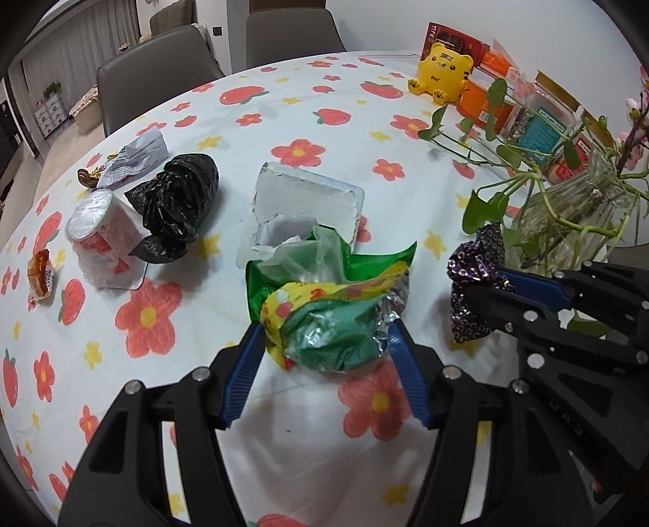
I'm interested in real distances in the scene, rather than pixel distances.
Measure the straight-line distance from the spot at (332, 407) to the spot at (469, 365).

Approximately 4.2 in.

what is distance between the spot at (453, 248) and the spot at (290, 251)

Approximately 6.1 in.

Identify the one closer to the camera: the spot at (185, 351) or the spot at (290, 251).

The spot at (290, 251).

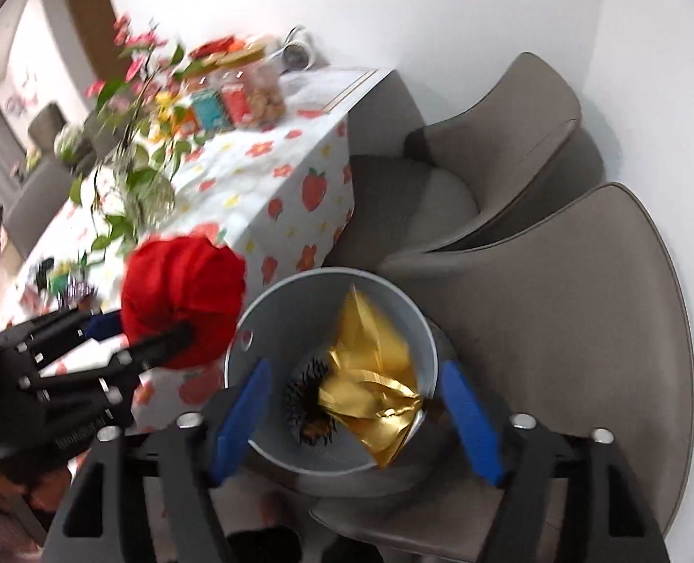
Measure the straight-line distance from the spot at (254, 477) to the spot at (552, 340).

Approximately 40.4 in.

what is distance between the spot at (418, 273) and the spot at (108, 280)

Approximately 21.3 in.

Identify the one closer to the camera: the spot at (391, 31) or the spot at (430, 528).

The spot at (430, 528).

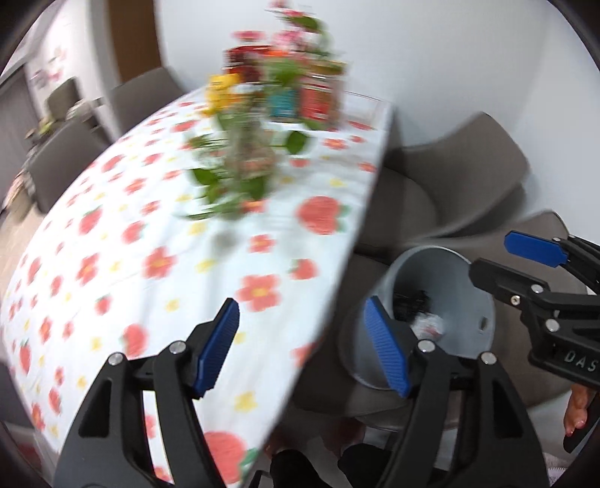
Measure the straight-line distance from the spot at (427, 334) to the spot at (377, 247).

Approximately 12.4 in.

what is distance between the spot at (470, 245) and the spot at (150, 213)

Approximately 28.3 in.

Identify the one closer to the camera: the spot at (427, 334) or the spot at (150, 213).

The spot at (150, 213).

